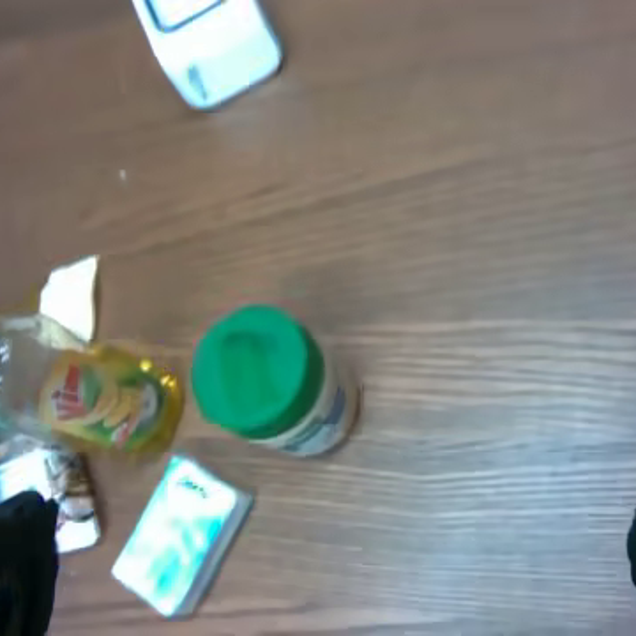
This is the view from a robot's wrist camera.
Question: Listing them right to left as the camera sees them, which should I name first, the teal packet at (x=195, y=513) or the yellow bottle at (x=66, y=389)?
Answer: The teal packet.

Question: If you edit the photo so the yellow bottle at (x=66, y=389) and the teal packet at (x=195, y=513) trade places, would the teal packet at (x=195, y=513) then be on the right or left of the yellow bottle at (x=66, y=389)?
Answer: Left.

